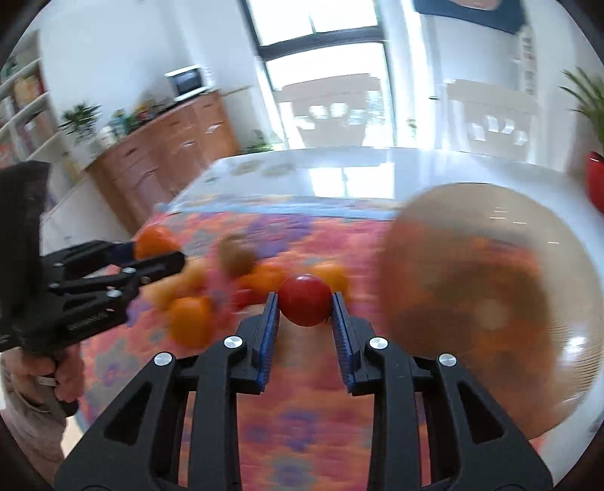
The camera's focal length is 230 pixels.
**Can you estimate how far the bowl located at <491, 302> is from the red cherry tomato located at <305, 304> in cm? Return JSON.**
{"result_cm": 21.7}

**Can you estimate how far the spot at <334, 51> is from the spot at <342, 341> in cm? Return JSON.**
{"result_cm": 191.5}

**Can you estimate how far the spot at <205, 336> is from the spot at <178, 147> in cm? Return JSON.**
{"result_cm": 150.0}

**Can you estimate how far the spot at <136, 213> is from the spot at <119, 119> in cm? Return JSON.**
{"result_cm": 73.5}

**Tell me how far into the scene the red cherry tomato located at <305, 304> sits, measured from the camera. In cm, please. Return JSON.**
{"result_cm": 11.6}

